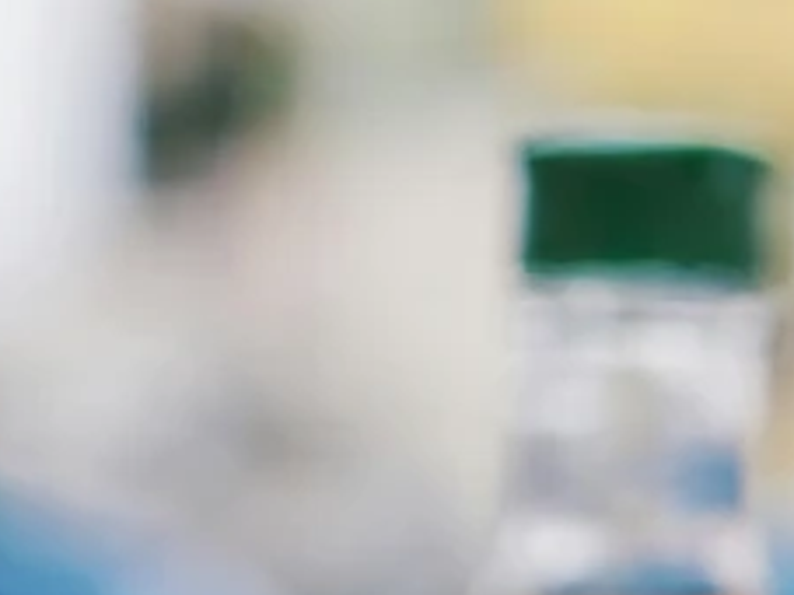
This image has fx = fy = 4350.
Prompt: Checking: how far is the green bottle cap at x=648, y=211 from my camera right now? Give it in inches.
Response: 23.1 in

